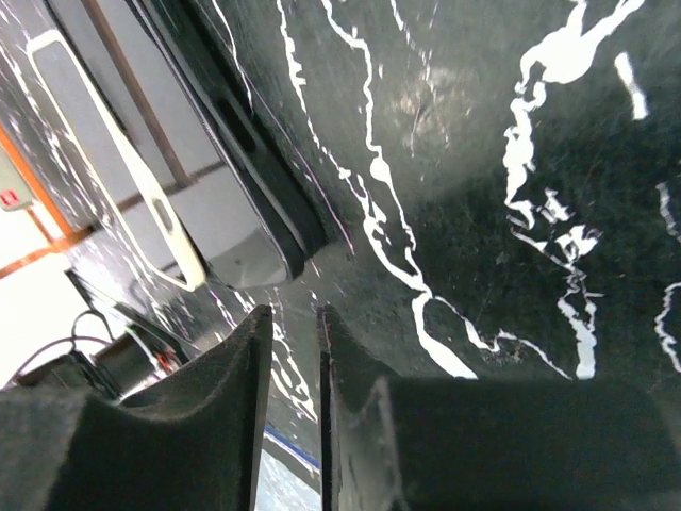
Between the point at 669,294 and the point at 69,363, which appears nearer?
the point at 669,294

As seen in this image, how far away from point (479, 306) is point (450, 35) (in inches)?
2.87

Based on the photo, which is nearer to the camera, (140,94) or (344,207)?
(344,207)

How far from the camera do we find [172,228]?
25.0 cm

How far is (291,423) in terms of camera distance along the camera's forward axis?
339mm

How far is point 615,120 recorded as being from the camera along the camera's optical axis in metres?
0.085

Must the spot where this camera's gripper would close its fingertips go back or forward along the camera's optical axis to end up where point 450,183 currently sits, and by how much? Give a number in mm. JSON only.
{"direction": "back", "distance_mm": 32}

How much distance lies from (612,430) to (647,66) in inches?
2.71

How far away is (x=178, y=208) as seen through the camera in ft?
0.746

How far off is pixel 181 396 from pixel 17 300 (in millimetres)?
799

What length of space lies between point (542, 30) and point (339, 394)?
0.073m

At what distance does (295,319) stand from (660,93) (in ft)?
0.581

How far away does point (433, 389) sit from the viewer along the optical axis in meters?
0.034

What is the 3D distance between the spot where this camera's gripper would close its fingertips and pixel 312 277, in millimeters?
45

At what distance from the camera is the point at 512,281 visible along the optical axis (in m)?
0.121

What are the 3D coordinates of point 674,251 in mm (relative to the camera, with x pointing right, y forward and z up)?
(63, 90, 1)

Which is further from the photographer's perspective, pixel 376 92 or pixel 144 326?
pixel 144 326

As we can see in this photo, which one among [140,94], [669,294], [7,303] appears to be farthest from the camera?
[7,303]

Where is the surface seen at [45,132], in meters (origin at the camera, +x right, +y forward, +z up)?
(-0.240, 0.361, 0.100)

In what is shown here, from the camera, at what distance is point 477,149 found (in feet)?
0.349

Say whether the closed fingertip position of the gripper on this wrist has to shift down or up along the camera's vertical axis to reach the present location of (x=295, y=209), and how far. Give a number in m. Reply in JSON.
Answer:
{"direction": "up", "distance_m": 0.035}

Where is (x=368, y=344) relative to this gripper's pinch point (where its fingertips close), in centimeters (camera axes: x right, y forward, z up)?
(2.7, 4.2, -1.7)

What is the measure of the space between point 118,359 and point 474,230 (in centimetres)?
51.2

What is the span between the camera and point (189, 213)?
220mm

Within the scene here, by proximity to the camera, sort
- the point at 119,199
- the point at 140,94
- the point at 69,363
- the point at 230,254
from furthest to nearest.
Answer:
the point at 69,363 > the point at 119,199 > the point at 230,254 > the point at 140,94

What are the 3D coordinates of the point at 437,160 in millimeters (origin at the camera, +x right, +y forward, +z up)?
(24, 116, 24)

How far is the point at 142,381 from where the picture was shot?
1.764ft
